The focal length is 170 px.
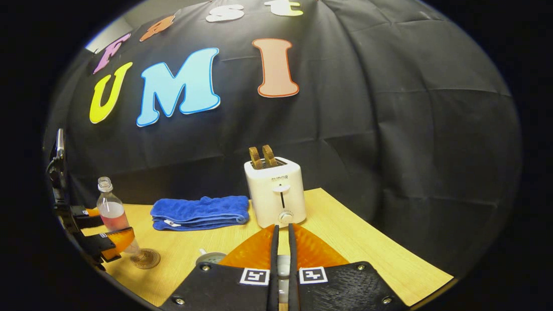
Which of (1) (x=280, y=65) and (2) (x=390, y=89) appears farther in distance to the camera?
(1) (x=280, y=65)

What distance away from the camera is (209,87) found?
473 mm

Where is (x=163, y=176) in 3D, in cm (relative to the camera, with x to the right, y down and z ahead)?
(-41.2, 8.3, 47.3)

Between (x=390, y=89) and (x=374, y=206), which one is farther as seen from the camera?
(x=374, y=206)

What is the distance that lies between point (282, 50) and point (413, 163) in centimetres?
66.8

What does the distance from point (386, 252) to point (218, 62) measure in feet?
2.52

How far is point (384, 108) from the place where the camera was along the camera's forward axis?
0.42 meters

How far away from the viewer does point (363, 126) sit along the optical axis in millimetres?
491

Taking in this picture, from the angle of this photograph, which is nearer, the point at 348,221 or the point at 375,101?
the point at 348,221

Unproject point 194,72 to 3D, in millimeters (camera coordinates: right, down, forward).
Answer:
(-298, -340, 455)

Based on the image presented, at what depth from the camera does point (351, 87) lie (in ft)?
1.66

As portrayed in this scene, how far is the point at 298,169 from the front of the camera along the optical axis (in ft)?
1.14

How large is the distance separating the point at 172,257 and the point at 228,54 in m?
0.73

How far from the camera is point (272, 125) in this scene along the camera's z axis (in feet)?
1.81

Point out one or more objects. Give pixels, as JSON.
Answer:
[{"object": "lid", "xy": [283, 266]}, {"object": "coaster", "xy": [145, 259]}]

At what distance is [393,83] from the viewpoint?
371 millimetres

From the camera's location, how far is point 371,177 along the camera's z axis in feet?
1.60

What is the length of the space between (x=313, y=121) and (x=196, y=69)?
49.9 cm
